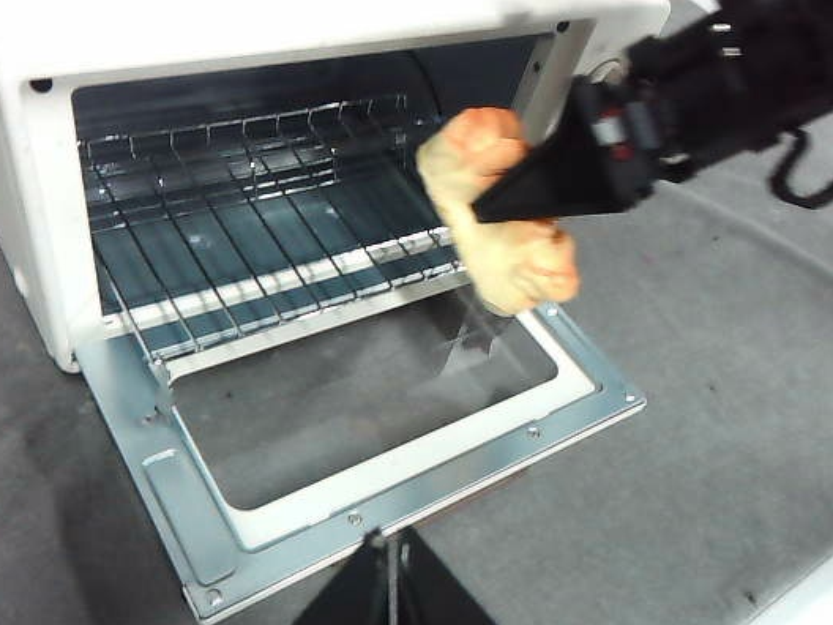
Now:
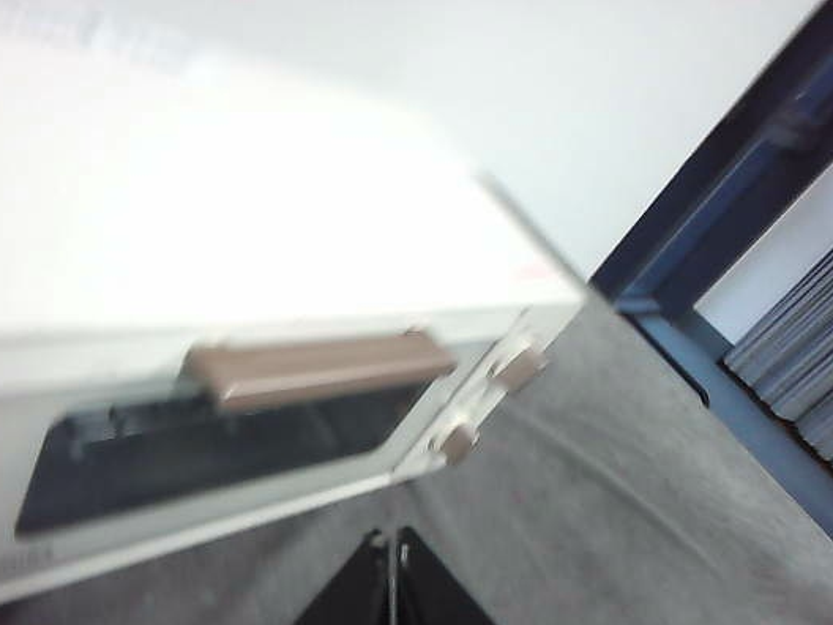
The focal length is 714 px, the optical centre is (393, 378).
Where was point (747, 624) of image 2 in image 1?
out of view
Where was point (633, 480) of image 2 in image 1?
[791, 232]
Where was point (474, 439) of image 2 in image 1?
hidden
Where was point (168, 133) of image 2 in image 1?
out of view
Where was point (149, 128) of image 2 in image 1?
out of view
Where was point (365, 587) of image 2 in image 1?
on the gripper
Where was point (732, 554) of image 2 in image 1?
out of view
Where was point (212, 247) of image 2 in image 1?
out of view
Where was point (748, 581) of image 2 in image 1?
out of view
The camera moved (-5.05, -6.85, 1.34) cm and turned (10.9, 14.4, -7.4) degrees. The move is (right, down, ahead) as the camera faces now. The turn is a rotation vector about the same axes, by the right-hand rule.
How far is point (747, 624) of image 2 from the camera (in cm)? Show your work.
Same point in image 1: out of view, so can't triangulate
Depth ≈ 66.4 cm
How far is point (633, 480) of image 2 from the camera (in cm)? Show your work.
Same point in image 1: (791, 232)
Lens distortion: small
Without the rotation = (791, 232) rotated by (-10.9, -14.4, 7.4) degrees = (582, 413)
Disparity in y = 413 − 480 = -67 px
Pixels from centre = 413 − 378 = 35 px
Depth = (focal length × move down − pixels from centre × move ahead) ÷ disparity = (714 × (-6.85) − 35 × 1.34) ÷ (-67) = (-4890.9 − 46.9) ÷ (-67) = -4937.8 ÷ (-67) = 73.7 cm
